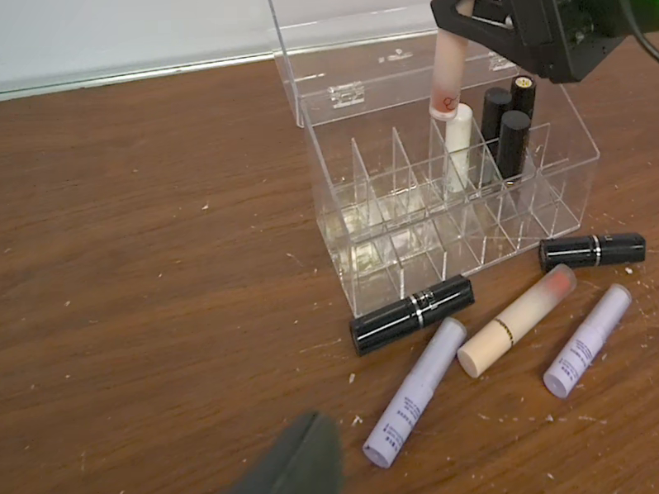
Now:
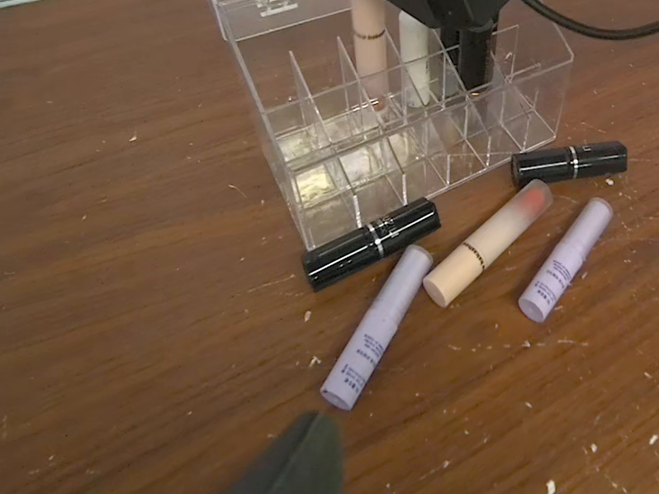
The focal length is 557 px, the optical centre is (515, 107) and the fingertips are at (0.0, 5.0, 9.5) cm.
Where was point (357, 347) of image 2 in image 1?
[398, 408]
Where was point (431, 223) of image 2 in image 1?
[466, 299]
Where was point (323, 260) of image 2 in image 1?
[368, 327]
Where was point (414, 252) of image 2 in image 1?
[450, 324]
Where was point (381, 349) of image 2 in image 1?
[418, 413]
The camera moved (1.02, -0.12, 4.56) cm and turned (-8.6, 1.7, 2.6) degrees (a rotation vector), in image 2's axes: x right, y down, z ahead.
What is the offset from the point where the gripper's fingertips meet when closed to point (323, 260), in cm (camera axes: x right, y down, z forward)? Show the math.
Same point in image 1: (368, 327)
Lens distortion: small
Without the rotation = (368, 327) rotated by (8.6, -1.7, -2.6) degrees = (365, 243)
Parallax in x = 365 - 323 = 42 px
Pixels from centre = 365 - 515 = -150 px
Depth = (focal length * move right - pixels from centre * move ahead) / parallax = (557 * 1.02 - (-150) * 4.56) / 42 = (568.14 - (-684)) / 42 = 1252.14 / 42 = 29.8 cm
Right of the camera ≈ -10.3 cm
Down from the camera ≈ 7.6 cm
Offset = (right, down, depth) - fingertips = (-10.3, 7.6, 29.8) - (0.0, 5.0, 9.5) = (-10.3, 2.6, 20.3) cm
Between the fingers? no
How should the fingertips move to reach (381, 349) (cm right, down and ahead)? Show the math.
Same point in image 1: (418, 413)
Lens distortion: small
Without the rotation = (418, 413) rotated by (8.6, -1.7, -2.6) degrees = (419, 317)
Parallax in x = 419 - 381 = 38 px
Pixels from centre = 419 - 515 = -96 px
Depth = (focal length * move right - pixels from centre * move ahead) / parallax = (557 * 1.02 - (-96) * 4.56) / 38 = (568.14 - (-437.76)) / 38 = 1005.9 / 38 = 26.5 cm
Right of the camera ≈ -6.4 cm
Down from the camera ≈ 10.8 cm
Offset = (right, down, depth) - fingertips = (-6.4, 10.8, 26.5) - (0.0, 5.0, 9.5) = (-6.4, 5.8, 17.0) cm
Between the fingers? no
